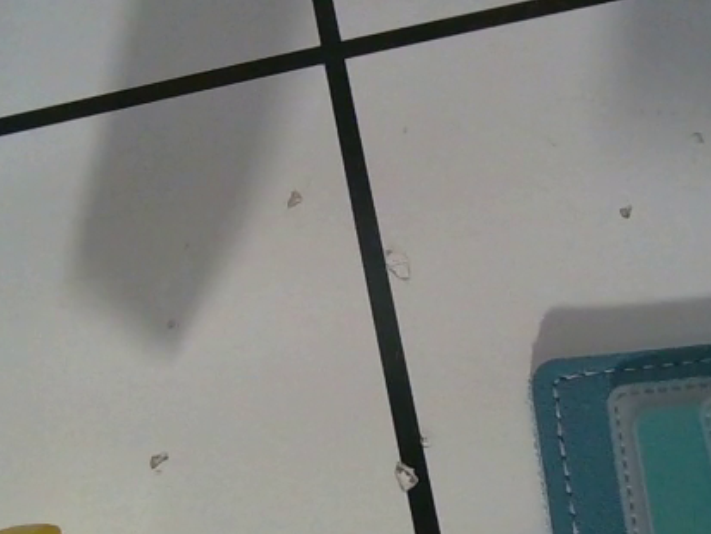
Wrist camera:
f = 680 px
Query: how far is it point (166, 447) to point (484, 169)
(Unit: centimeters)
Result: 7.3 cm
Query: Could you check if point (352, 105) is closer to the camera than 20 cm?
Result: yep
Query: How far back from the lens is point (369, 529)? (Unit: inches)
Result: 4.2 in
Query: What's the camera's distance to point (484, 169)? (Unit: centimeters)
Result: 12.1 cm
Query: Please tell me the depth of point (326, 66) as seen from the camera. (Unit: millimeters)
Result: 132 mm
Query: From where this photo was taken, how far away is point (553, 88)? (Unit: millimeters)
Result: 124 mm
